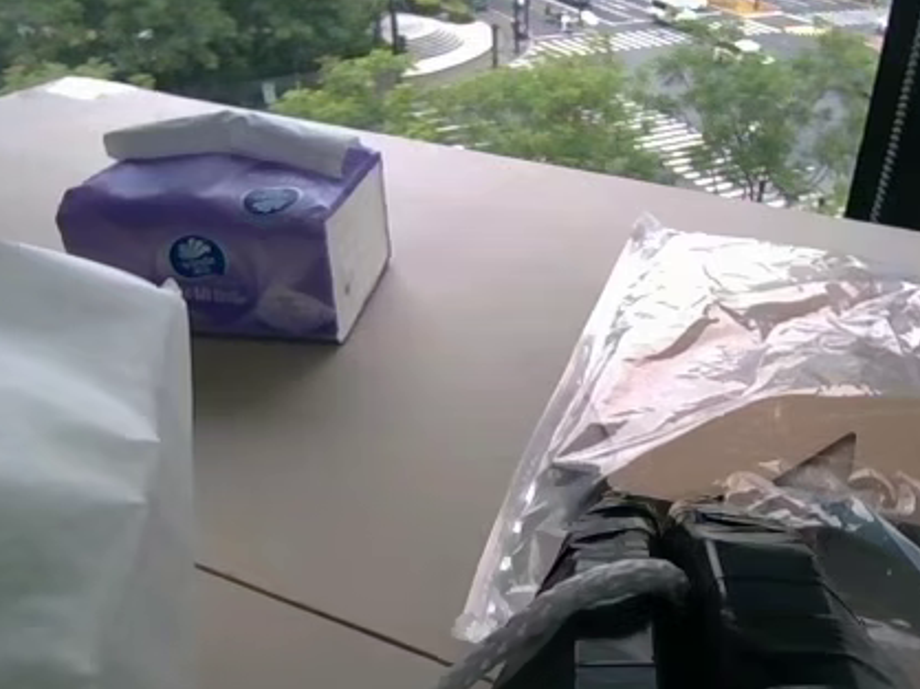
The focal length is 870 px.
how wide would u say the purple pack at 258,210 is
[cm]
9.5
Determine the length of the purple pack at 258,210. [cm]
13.6
